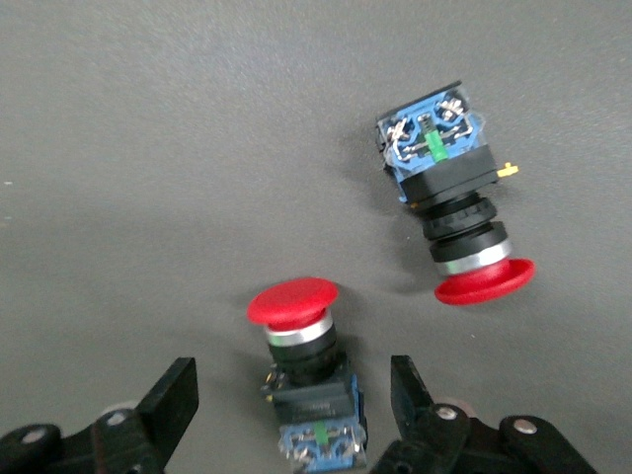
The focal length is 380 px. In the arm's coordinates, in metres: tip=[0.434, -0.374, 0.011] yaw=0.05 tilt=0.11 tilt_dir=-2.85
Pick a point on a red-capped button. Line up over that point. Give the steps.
Red-capped button: at (294, 303)
Going straight down, the gripper lands at: (295, 385)
Error right in the picture ≈ 0.002 m
Error up in the picture ≈ 0.038 m
Picture right, in the arm's axes = (cos(yaw), sin(yaw)) = (cos(0.05), sin(0.05)) = (0.999, 0.050)
Picture up, in the arm's axes = (-sin(yaw), cos(yaw)) = (-0.050, 0.999)
Move = error right * picture right + error up * picture up = 0.002 * (0.999, 0.050) + 0.038 * (-0.050, 0.999) = (0.000, 0.038) m
Target = tip + move = (0.434, -0.374) + (0.000, 0.038) = (0.434, -0.336) m
Length of the move = sqrt(0.000^2 + 0.038^2) = 0.038 m
Already lined up (within 0.02 m)? 0.038 >= 0.02, so no
